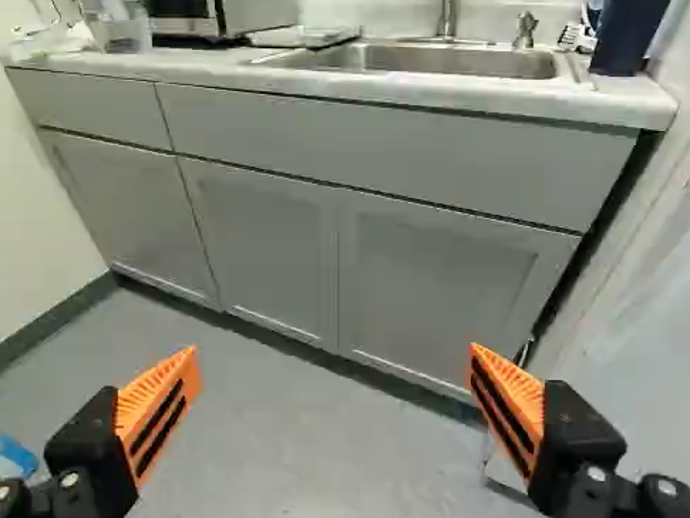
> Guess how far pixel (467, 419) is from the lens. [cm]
Its depth is about 90.4 cm.
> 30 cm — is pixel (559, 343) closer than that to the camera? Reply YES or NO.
NO
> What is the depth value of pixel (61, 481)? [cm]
9.2 cm, roughly.
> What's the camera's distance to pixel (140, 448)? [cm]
11.9 cm from the camera.
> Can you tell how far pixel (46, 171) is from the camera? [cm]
Estimated at 103.8 cm.
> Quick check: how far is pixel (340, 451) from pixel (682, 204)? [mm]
About 797 mm apart.
